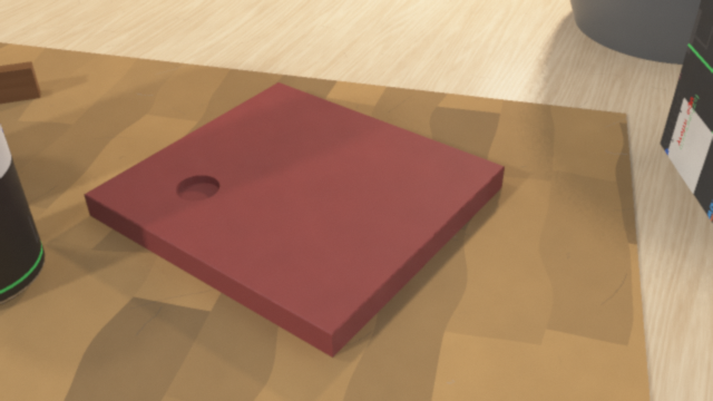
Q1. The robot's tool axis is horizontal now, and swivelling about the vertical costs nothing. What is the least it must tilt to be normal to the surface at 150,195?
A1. approx. 90 deg

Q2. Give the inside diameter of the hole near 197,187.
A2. approx. 0.8in

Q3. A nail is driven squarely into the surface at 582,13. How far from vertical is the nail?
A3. approx. 69 deg

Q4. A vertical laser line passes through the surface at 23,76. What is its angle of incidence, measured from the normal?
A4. approx. 90 deg

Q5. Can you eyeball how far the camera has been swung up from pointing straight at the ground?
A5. approx. 53 deg

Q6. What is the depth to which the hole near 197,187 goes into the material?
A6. approx. 0.2in

